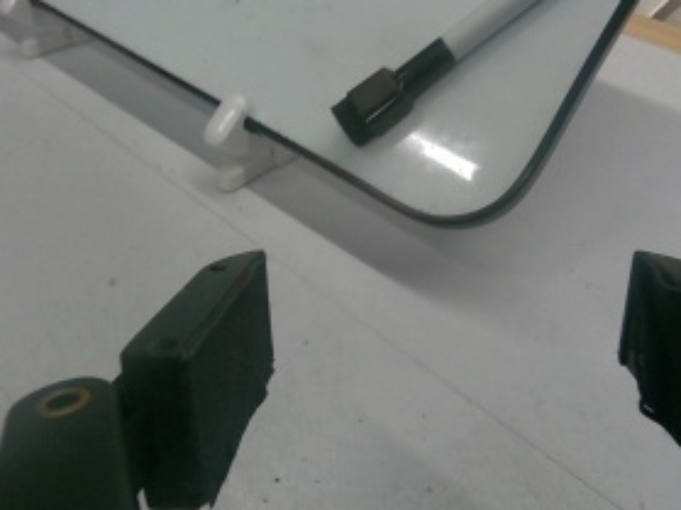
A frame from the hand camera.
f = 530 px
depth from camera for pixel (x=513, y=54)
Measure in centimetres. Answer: The depth of pixel (x=513, y=54) is 17 centimetres.
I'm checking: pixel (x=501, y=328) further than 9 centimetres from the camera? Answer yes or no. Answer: yes
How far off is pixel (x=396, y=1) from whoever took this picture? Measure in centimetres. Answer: Pixel (x=396, y=1) is at a depth of 20 centimetres.
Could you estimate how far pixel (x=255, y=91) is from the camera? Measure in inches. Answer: Pixel (x=255, y=91) has a depth from the camera of 9 inches.
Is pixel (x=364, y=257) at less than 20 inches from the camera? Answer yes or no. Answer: yes
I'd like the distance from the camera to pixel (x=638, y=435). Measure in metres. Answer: Pixel (x=638, y=435) sits 0.16 metres from the camera.
